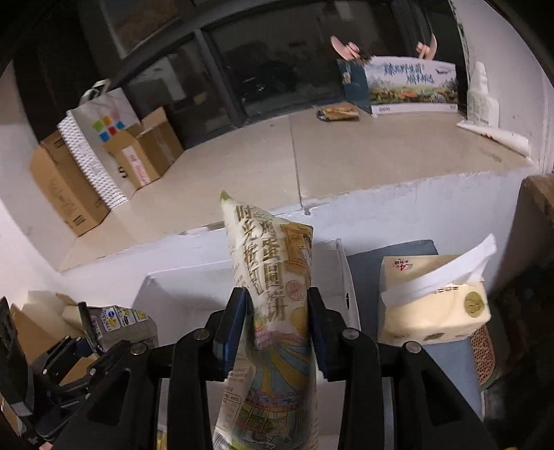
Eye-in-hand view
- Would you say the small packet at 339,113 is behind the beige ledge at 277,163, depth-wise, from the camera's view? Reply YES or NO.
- YES
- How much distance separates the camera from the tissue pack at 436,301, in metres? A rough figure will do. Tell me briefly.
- Close to 0.16 m.
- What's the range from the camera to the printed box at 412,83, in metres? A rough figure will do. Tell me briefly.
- Depth: 0.33 m.
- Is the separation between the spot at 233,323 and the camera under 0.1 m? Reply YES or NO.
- YES
